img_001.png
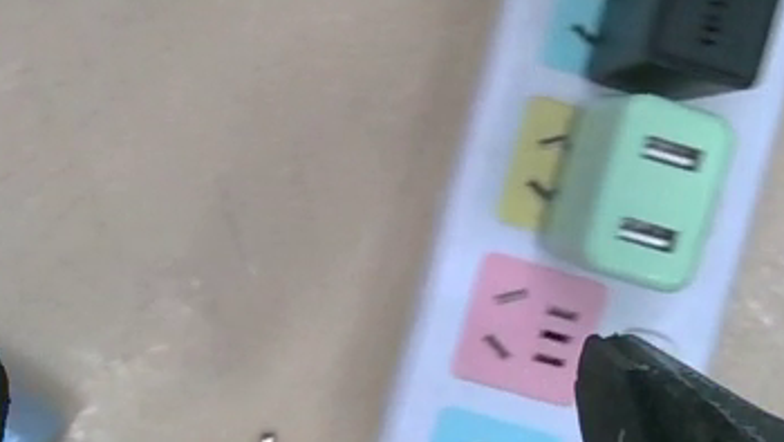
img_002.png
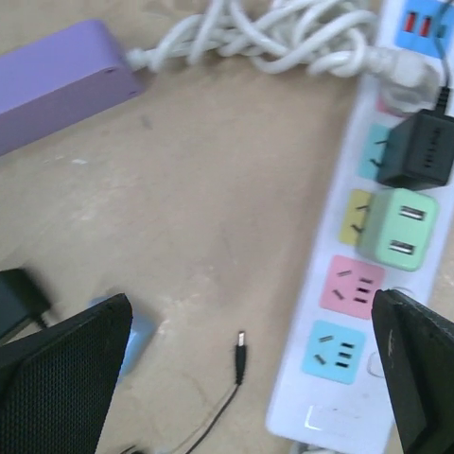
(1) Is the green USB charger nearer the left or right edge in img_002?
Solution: Right
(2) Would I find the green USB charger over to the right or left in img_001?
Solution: Right
